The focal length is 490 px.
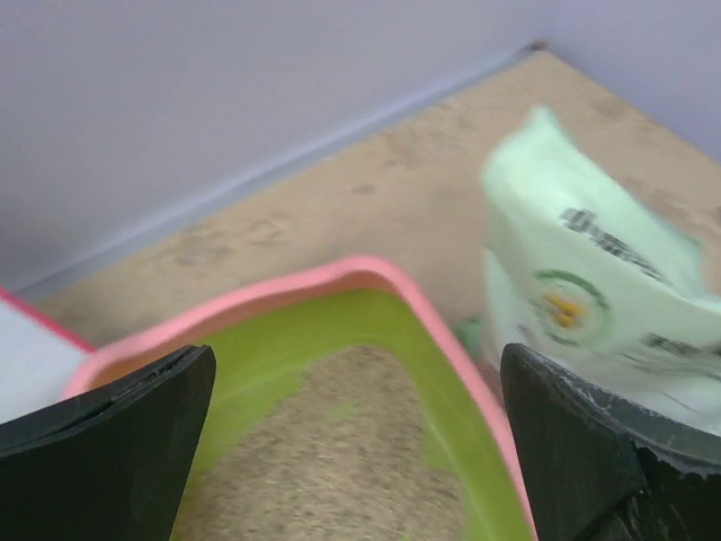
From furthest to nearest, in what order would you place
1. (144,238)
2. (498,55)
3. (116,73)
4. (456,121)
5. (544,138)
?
(498,55) > (456,121) > (144,238) > (116,73) > (544,138)

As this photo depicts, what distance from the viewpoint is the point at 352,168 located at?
0.59 metres

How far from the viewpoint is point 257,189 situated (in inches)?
22.47

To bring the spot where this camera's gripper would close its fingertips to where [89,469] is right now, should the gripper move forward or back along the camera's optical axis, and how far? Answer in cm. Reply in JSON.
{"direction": "back", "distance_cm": 6.2}

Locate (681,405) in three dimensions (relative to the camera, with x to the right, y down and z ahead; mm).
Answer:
(192, 81, 279)

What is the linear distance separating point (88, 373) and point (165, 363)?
0.699ft

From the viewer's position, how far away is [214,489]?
1.269 ft

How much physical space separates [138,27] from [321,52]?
193 millimetres

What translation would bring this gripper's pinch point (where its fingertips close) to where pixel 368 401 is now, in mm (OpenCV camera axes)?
(10, 90, 282)

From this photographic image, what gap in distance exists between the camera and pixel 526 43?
74.0 centimetres

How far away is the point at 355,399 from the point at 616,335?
246 mm

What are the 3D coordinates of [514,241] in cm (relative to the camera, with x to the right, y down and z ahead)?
(8.4, -1.6, 26.2)

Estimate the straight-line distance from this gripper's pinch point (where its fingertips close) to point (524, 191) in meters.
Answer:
0.14

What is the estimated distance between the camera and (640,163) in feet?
1.98

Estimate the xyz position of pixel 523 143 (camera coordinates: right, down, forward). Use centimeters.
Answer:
(8.5, -6.6, 24.8)

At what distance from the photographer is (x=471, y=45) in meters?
0.67

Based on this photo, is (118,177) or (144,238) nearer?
(118,177)

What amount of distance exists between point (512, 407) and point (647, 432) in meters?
0.06

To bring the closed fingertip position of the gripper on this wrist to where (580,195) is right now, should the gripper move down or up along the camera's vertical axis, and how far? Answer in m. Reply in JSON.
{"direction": "up", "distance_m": 0.064}

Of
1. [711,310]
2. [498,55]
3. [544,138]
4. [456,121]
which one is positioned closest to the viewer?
[711,310]

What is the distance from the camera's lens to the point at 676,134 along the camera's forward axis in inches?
25.64

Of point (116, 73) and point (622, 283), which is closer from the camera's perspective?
point (622, 283)

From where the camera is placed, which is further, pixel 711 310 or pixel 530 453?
pixel 711 310

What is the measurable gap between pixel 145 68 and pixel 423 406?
0.39m

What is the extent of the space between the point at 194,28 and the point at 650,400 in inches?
18.21

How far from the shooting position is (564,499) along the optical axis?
96 millimetres

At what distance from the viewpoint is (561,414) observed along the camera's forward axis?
0.321 feet
